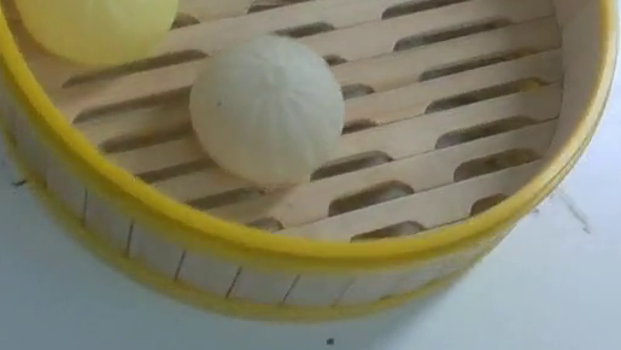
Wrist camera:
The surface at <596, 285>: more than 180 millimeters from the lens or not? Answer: yes
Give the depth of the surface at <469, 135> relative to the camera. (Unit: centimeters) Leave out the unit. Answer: 40.7
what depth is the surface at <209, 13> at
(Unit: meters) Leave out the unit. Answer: 0.403
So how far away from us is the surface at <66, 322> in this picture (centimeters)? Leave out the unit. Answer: 36.7
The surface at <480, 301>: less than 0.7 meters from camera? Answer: yes
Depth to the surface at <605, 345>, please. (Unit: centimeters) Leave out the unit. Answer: 41.1
